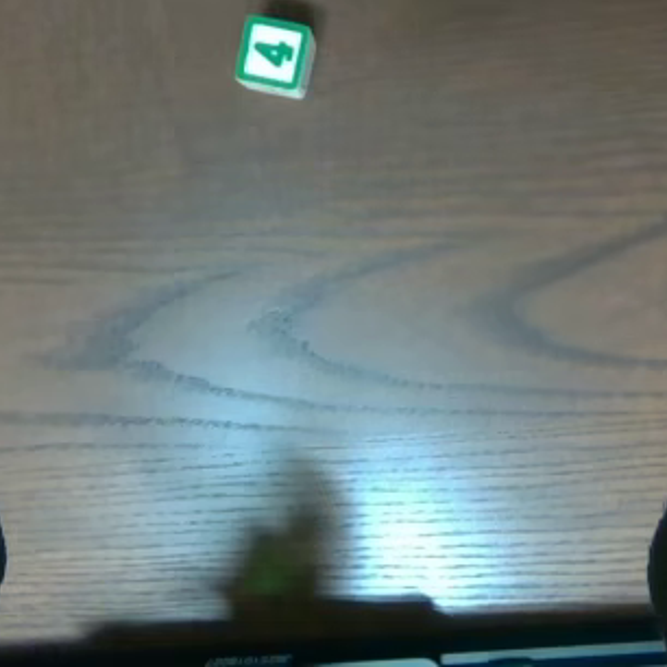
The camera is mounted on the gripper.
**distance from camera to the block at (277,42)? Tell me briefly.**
It's 31.6 centimetres away.

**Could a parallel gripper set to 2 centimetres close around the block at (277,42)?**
no

